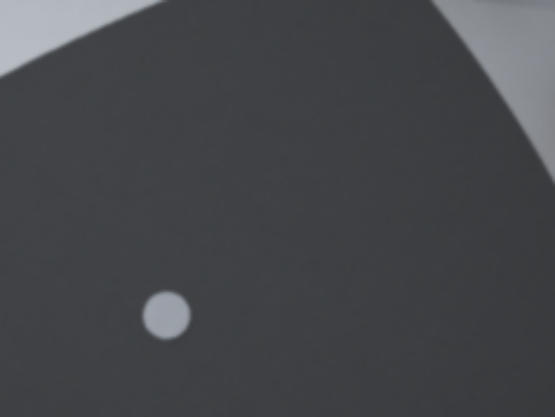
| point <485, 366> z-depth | 303 millimeters |
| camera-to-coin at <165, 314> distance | 281 millimeters |
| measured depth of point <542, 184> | 346 millimeters |
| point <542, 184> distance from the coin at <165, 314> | 271 millimeters |
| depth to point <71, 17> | 1334 millimeters |
